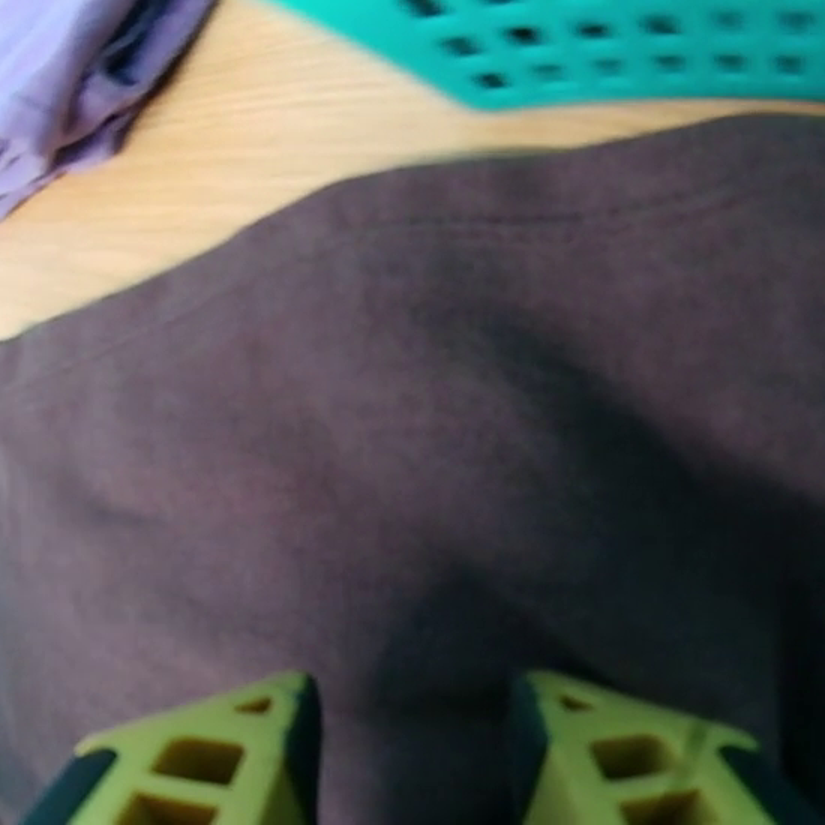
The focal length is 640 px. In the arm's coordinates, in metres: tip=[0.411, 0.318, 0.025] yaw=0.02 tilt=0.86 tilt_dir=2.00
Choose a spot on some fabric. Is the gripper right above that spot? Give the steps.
Fabric: at (636, 417)
Where the gripper would land: (451, 689)
Offset right in the picture ≈ 0.033 m
Offset up in the picture ≈ 0.043 m
Picture right, in the arm's axes = (cos(yaw), sin(yaw)) = (cos(0.02), sin(0.02)) = (1.000, 0.020)
Picture up, in the arm's axes = (-sin(yaw), cos(yaw)) = (-0.020, 1.000)
Move = offset right × picture right + offset up × picture up = 0.033 × (1.000, 0.020) + 0.043 × (-0.020, 1.000) = (0.032, 0.044) m
Target = tip + move = (0.411, 0.318) + (0.032, 0.044) = (0.443, 0.362) m
Length of the move = √(0.032² + 0.044²) = 0.054 m
Lined up (within 0.02 m)? 0.054 ≥ 0.02, so no
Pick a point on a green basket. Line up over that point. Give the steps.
Green basket: at (507, 9)
Where the gripper would land: (451, 689)
Offset right in the picture ≈ 0.028 m
Offset up in the picture ≈ 0.094 m
Picture right, in the arm's axes = (cos(yaw), sin(yaw)) = (cos(0.02), sin(0.02)) = (1.000, 0.020)
Picture up, in the arm's axes = (-sin(yaw), cos(yaw)) = (-0.020, 1.000)
Move = offset right × picture right + offset up × picture up = 0.028 × (1.000, 0.020) + 0.094 × (-0.020, 1.000) = (0.026, 0.095) m
Target = tip + move = (0.411, 0.318) + (0.026, 0.095) = (0.437, 0.413) m
Length of the move = √(0.026² + 0.095²) = 0.098 m
Lined up already (within 0.02 m)? 0.098 ≥ 0.02, so no
